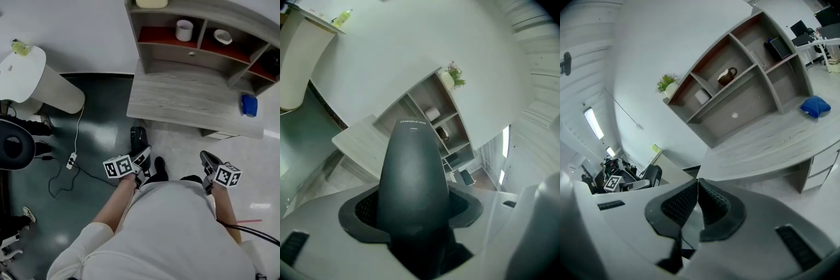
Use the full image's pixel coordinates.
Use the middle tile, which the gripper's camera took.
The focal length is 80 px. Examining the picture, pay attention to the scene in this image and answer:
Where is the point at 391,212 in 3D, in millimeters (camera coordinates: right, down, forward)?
(-24, 66, 57)

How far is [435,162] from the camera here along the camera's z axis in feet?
0.308

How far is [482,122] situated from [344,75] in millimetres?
1410

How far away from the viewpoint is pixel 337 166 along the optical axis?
1.605ft

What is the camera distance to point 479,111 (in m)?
0.707

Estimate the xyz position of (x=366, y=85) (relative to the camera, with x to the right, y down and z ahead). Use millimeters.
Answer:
(-433, -455, 532)

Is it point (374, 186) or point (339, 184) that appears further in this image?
point (339, 184)

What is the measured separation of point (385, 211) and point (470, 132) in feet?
3.113

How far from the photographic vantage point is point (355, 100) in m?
0.569

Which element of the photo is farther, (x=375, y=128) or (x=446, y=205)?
(x=375, y=128)

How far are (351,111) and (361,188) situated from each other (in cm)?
85.5

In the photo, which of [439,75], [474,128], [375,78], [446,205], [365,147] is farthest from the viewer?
[474,128]

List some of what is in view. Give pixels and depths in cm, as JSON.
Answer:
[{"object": "grey wooden table", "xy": [359, 145], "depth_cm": 35.6}, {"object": "handset", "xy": [414, 175], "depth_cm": 8.1}]

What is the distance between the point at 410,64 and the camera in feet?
1.638

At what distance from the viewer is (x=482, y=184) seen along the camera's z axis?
13.025 ft

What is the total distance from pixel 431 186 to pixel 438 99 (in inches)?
26.55

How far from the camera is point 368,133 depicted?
18.03 inches

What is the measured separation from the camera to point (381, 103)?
61.6cm
